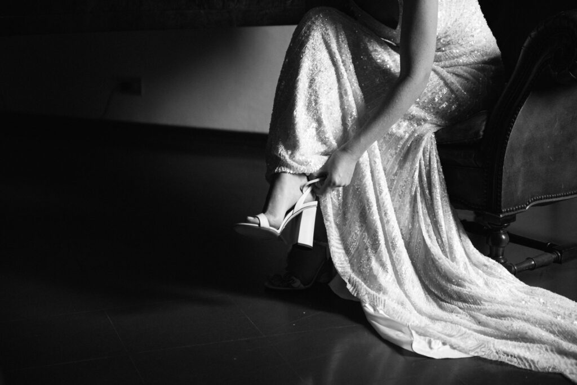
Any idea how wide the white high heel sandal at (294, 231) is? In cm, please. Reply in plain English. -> To grasp the white high heel sandal at (294, 231), the gripper must open about 7.3 cm.
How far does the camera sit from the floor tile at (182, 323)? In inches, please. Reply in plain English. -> The floor tile at (182, 323) has a depth from the camera of 85.8 in.
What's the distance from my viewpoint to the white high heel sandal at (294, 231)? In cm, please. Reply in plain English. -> The white high heel sandal at (294, 231) has a depth from the camera of 231.7 cm.
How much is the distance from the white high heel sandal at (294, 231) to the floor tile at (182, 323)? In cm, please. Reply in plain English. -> Between the white high heel sandal at (294, 231) and the floor tile at (182, 323), the distance is 34.3 cm.
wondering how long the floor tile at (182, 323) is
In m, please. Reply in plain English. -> Along its longest axis, the floor tile at (182, 323) measures 0.288 m.
